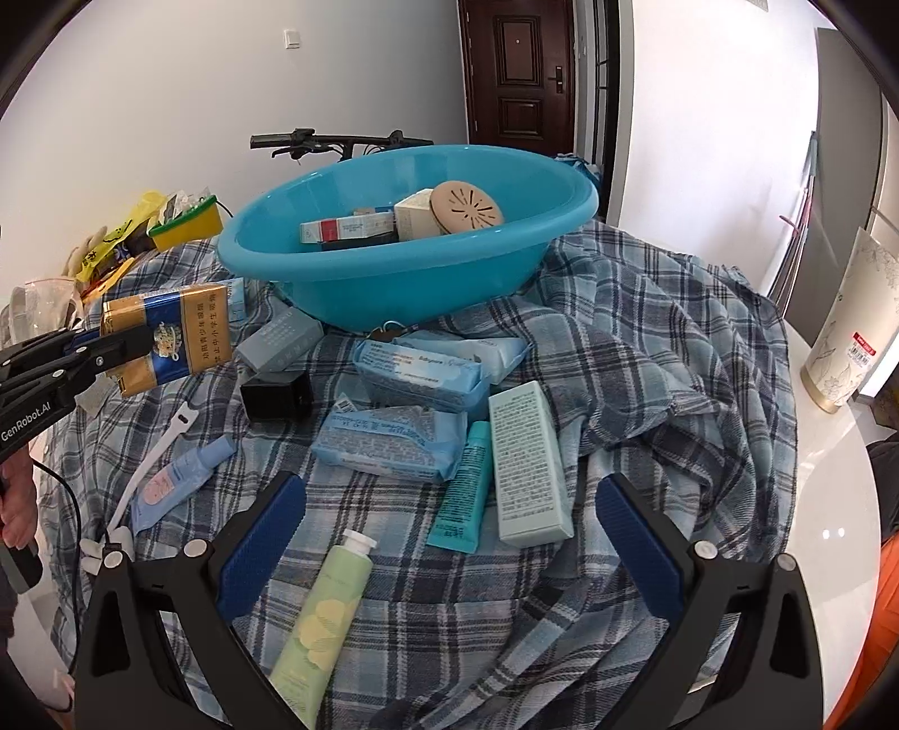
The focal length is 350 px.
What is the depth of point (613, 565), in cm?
12.6
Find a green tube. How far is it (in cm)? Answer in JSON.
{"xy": [351, 559], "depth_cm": 13.8}
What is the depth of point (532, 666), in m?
0.109
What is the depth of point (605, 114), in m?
1.754
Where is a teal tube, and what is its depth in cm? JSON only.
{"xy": [457, 523], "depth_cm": 15.7}
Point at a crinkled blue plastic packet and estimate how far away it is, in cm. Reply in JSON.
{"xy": [407, 442], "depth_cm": 17.6}
